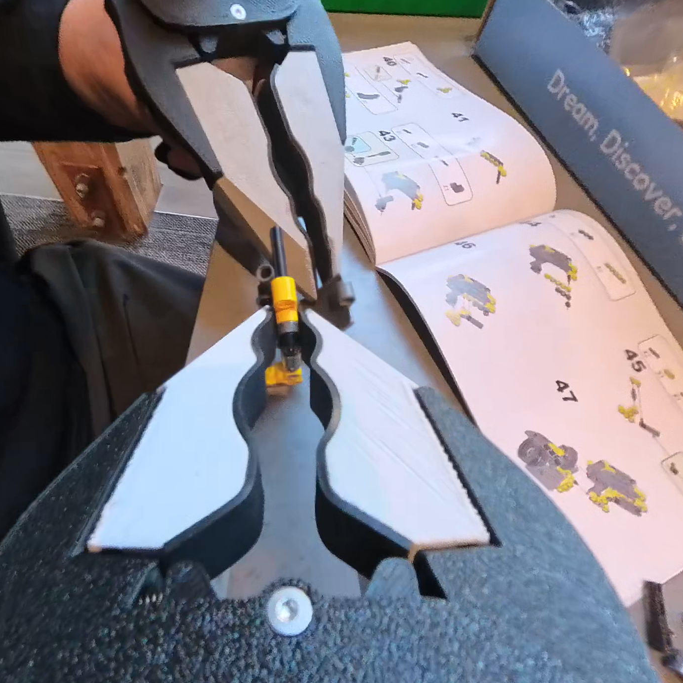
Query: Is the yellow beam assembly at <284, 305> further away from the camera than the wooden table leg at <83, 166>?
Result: no
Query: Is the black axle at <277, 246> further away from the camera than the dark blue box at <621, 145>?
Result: no
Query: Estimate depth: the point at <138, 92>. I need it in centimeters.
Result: 14.3 centimeters, roughly.
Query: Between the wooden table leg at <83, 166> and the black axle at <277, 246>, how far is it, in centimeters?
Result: It comes to 93.6 centimeters.
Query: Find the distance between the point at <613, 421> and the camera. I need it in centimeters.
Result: Looks like 20.9 centimeters.
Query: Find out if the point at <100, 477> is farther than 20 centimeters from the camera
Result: no
